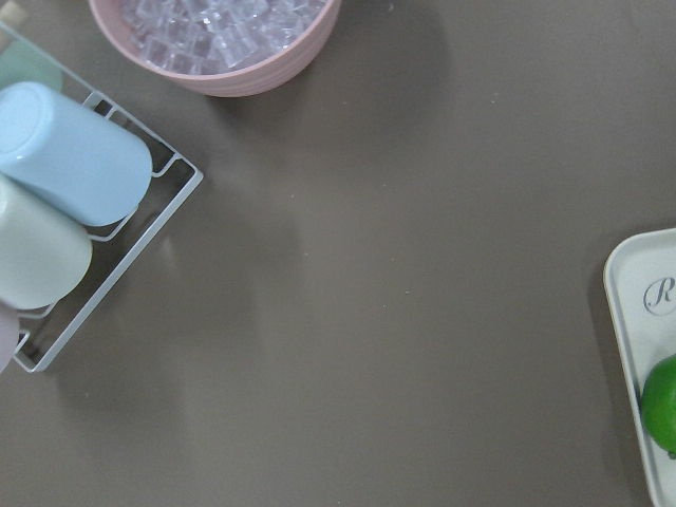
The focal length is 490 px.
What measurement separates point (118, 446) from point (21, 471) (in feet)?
0.297

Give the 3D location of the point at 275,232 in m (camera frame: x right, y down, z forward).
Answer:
(-0.054, -0.020, 0.422)

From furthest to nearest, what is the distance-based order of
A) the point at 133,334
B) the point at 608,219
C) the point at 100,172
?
1. the point at 133,334
2. the point at 608,219
3. the point at 100,172

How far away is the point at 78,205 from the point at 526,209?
0.334 metres

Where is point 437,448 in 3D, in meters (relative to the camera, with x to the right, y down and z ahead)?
(0.077, 0.149, 0.382)

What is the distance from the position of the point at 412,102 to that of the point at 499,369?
23.3 centimetres

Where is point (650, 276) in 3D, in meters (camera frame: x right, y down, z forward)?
(0.242, 0.015, 0.380)

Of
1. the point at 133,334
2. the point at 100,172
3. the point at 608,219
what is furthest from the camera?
the point at 133,334

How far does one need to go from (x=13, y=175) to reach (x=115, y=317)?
16.9cm

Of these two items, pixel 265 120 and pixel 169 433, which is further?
pixel 265 120

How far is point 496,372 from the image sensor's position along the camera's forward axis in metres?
0.385

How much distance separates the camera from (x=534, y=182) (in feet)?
1.321

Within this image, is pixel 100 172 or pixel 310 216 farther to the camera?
pixel 310 216

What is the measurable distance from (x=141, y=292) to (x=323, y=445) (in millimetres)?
203

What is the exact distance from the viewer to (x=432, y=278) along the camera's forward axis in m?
0.401

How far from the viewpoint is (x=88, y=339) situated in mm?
427

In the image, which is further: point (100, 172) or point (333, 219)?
point (333, 219)

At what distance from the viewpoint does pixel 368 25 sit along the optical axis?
1.441 feet

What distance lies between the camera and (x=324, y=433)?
393mm

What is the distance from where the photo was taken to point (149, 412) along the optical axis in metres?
0.412

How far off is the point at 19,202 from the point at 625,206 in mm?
432

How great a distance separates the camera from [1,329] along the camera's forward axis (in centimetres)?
33.8

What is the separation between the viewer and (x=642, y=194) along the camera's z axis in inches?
15.41
